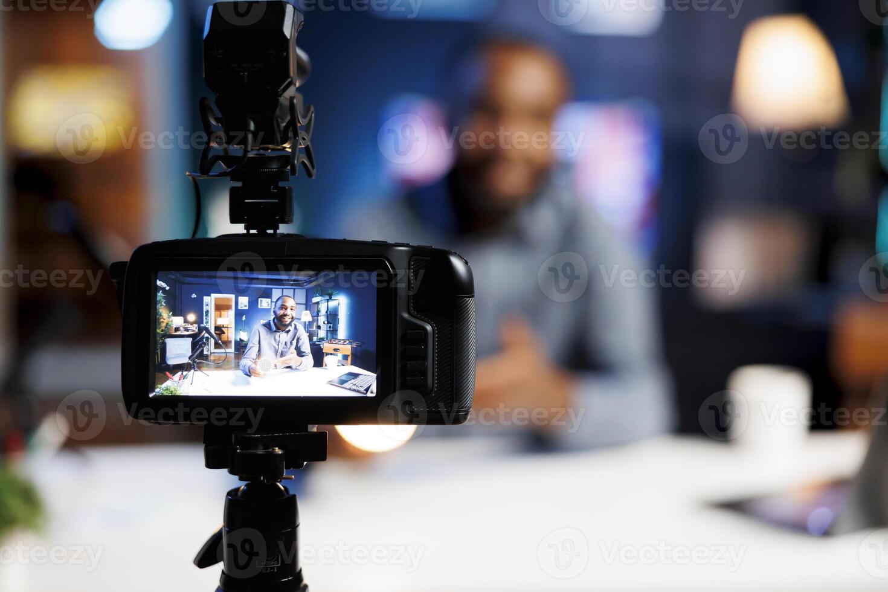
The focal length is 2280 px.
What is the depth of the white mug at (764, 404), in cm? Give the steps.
Endpoints: (768, 365), (768, 453)
Actual span ≈ 7.2 cm
Apparent span = 453 - 365 = 88 px
Depth = focal length * actual span / apparent span = 2280 * 7.2 / 88 = 186.5 cm
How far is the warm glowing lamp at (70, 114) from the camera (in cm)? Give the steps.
Endpoints: (6, 115), (135, 115)
Actual span ≈ 20.4 cm
Apparent span = 135 - 6 = 129 px
Depth = focal length * actual span / apparent span = 2280 * 20.4 / 129 = 360.6 cm
